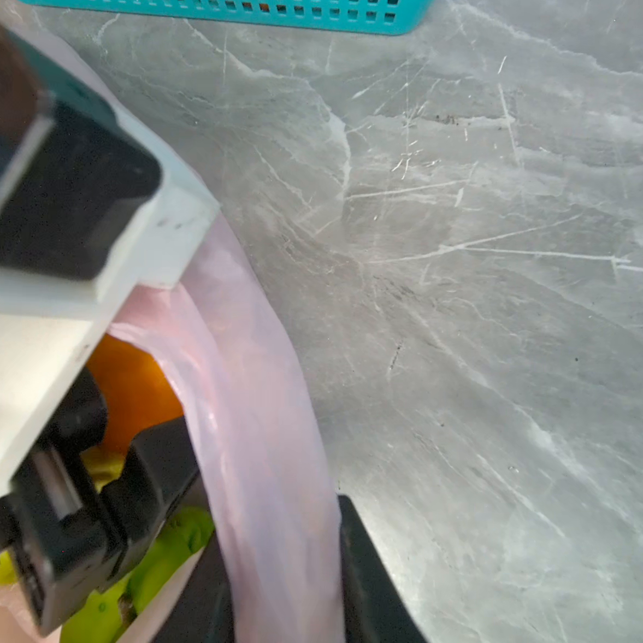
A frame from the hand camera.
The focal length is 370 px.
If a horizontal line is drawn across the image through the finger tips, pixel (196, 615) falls below it.
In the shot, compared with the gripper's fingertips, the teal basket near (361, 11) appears higher.
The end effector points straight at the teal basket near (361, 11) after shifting 45 millimeters right and 134 millimeters up.
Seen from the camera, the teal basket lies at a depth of 210 millimeters.
